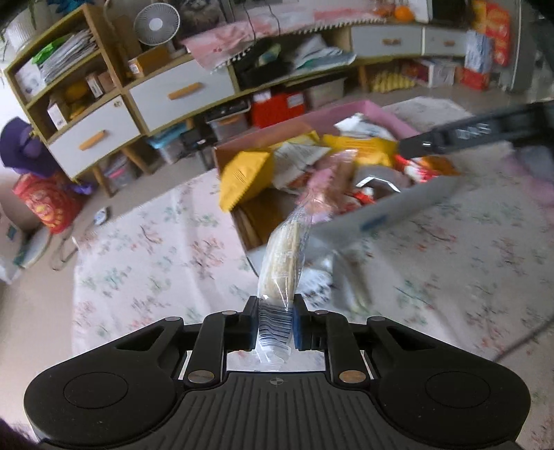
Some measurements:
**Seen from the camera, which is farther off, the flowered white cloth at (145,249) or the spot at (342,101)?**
the spot at (342,101)

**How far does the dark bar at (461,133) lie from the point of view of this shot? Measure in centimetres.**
12.0 cm

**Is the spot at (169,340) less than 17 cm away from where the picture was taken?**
yes

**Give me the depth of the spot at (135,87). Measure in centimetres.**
68.5 cm

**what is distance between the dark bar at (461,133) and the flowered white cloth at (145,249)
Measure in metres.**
0.353 m

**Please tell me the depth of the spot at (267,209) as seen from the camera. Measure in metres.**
0.299 m

